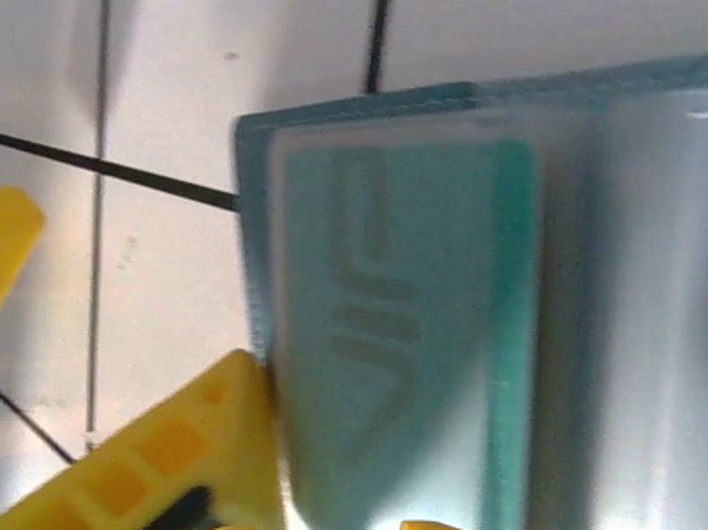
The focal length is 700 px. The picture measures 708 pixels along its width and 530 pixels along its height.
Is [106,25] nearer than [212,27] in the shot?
No

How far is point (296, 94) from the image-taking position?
139 mm

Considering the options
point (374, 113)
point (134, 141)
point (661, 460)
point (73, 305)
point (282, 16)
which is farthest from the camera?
point (73, 305)

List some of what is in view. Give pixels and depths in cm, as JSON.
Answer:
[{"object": "teal credit card", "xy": [400, 314], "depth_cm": 10.8}, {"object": "slate-blue card holder", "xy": [682, 314], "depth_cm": 9.3}]

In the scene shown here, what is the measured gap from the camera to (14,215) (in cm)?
19.1

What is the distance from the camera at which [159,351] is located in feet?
0.59

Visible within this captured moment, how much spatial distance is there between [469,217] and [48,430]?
0.20 metres

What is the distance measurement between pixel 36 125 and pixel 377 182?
159 millimetres

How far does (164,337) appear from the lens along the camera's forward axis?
0.586ft

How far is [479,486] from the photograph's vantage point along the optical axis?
103 mm

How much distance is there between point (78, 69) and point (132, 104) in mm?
33

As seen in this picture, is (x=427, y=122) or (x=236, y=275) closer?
(x=427, y=122)

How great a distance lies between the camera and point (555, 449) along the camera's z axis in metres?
0.10

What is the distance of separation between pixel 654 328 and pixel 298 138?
0.07m

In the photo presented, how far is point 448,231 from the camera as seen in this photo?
100 millimetres

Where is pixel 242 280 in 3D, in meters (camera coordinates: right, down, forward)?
(-0.025, 0.004, 0.155)

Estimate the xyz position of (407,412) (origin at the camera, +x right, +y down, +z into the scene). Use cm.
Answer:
(0.8, 2.3, 11.0)

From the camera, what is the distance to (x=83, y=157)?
202 mm
